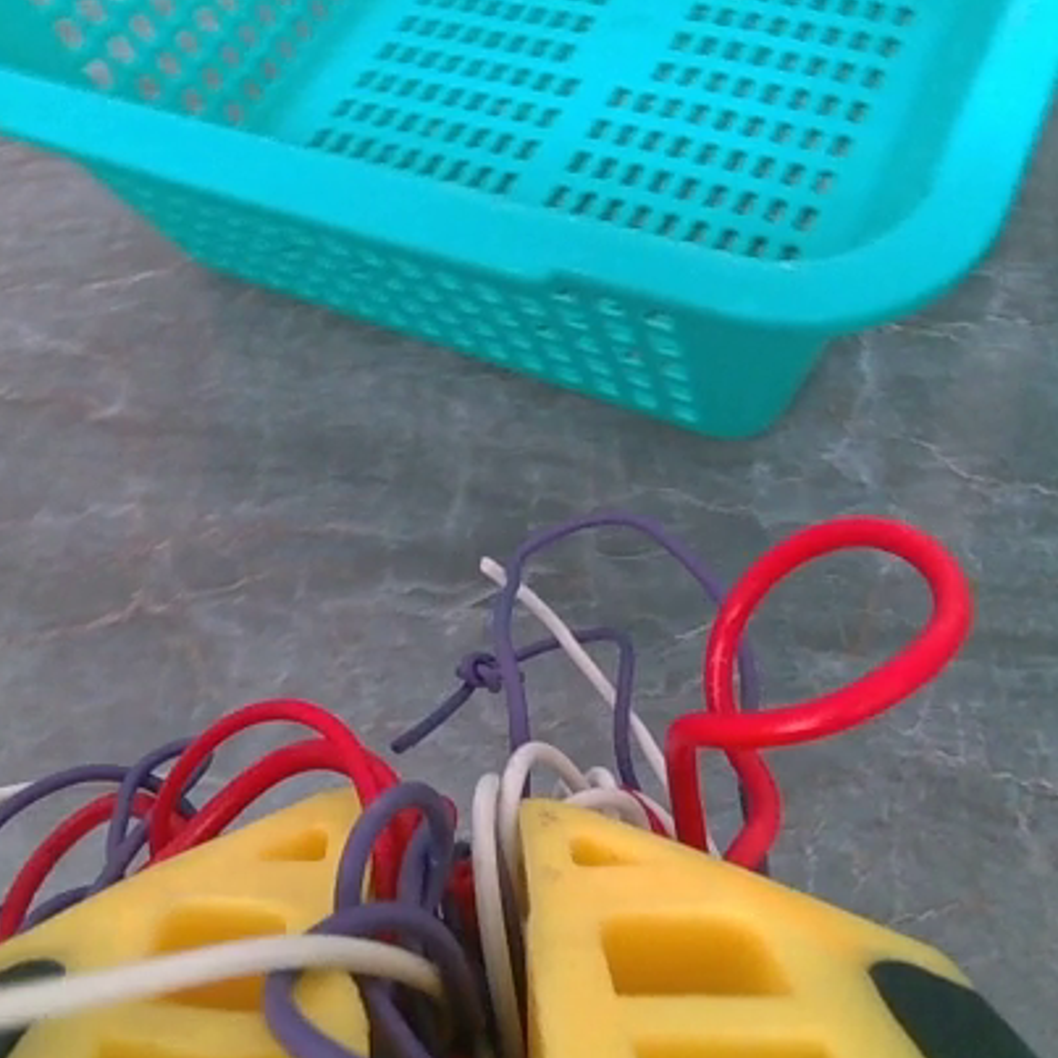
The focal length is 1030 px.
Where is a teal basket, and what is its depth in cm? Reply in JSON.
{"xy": [626, 124], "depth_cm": 32.4}
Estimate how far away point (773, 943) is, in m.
0.067
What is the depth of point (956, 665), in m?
0.227
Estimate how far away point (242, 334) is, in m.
0.316
